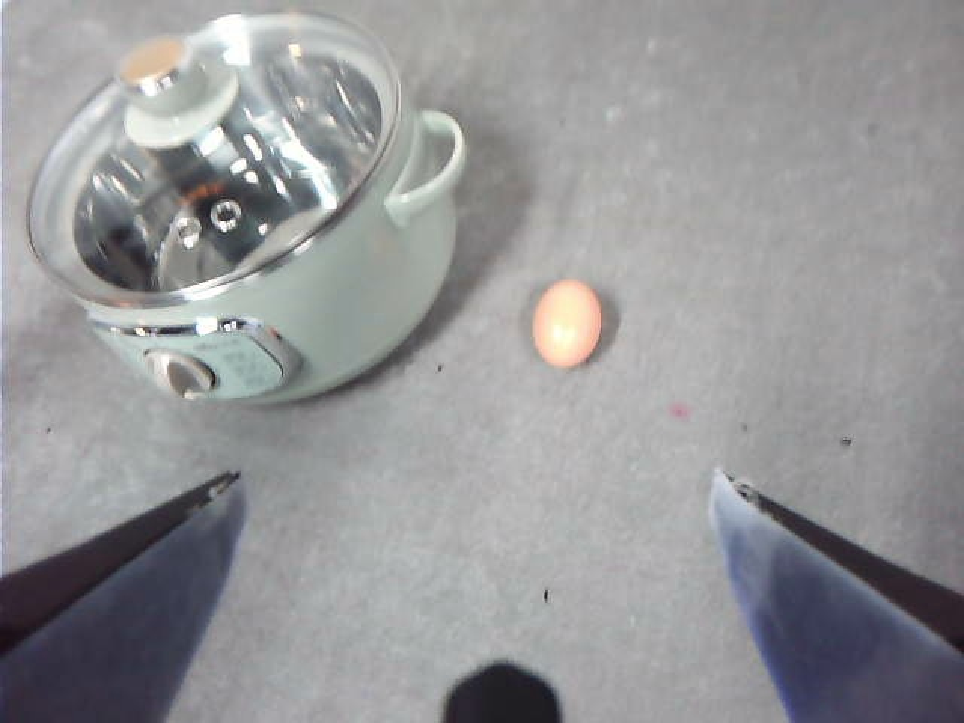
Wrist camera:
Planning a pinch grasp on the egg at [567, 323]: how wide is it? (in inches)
1.6
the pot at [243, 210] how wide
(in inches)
9.0
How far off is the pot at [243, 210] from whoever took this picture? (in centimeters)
48.8
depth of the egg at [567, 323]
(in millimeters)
411
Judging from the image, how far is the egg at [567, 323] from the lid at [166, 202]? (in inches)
11.0
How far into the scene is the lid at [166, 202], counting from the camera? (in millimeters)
455
